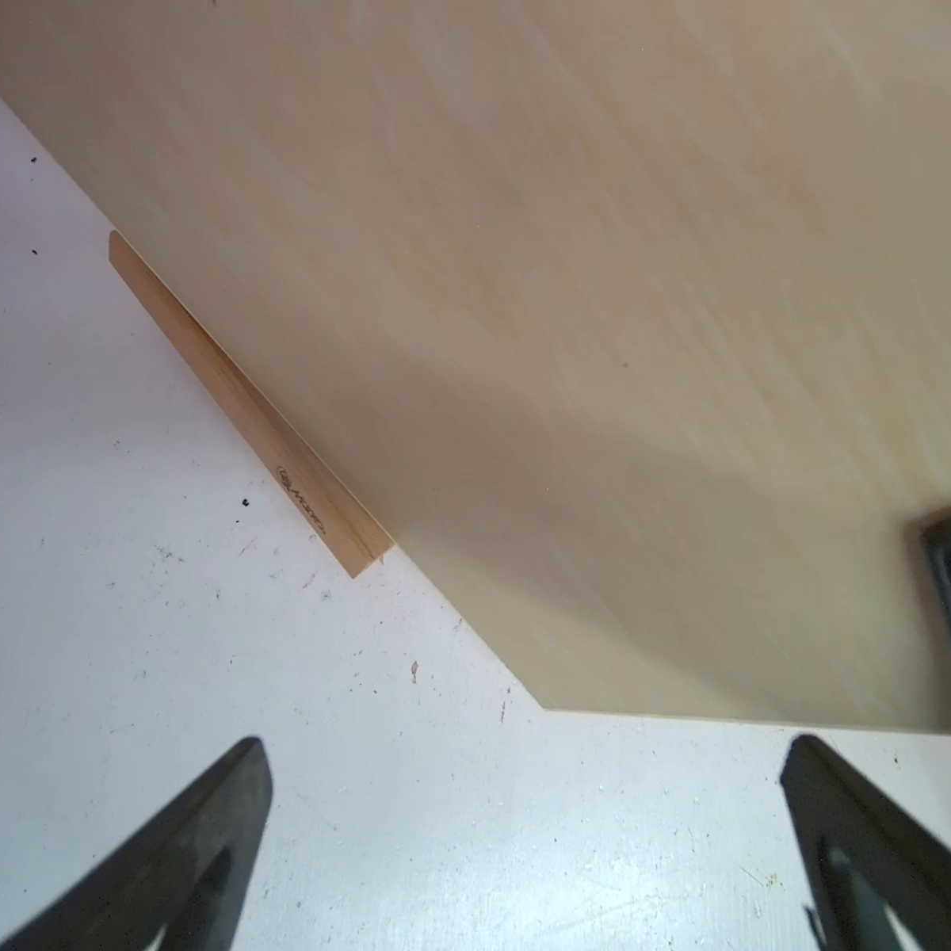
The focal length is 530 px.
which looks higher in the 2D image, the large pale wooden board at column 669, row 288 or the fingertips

the large pale wooden board at column 669, row 288

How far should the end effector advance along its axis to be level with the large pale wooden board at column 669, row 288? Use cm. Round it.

5 cm

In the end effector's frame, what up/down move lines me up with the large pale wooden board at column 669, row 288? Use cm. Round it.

up by 7 cm

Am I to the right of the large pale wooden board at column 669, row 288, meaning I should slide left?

nope

